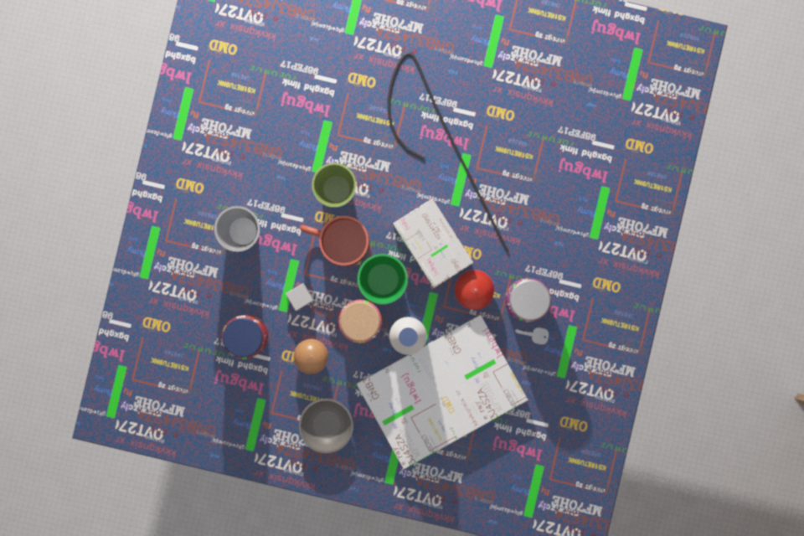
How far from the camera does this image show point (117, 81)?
3.837 m

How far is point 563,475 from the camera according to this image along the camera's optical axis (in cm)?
287.7

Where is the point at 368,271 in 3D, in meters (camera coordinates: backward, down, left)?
(-2.863, 0.006, 0.056)

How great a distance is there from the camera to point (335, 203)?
9.227 feet

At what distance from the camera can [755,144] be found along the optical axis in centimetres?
383.5

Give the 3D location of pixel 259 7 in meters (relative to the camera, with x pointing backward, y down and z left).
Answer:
(-2.888, -0.431, 0.236)

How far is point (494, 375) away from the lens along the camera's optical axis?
2.851 meters

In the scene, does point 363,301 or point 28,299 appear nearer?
point 363,301

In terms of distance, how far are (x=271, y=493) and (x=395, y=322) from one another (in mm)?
1167

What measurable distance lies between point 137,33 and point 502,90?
1230 millimetres

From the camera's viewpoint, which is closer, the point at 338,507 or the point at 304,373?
the point at 304,373

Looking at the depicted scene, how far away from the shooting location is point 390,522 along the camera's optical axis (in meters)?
3.823

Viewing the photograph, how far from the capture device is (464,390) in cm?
285.1

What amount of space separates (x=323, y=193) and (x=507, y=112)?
1.087ft

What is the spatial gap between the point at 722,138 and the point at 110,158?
1.345 m

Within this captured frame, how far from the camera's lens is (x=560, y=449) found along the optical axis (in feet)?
9.440
